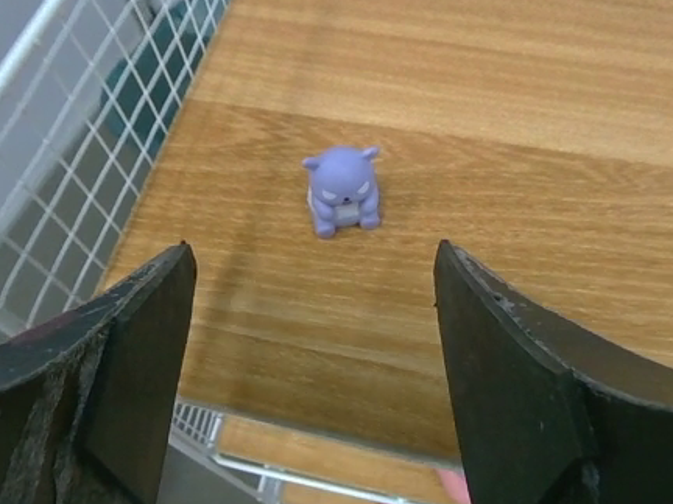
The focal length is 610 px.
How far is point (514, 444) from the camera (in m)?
0.088
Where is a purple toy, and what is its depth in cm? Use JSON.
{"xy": [341, 196], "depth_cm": 16.4}
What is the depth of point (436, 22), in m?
0.223
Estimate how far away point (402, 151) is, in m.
0.193
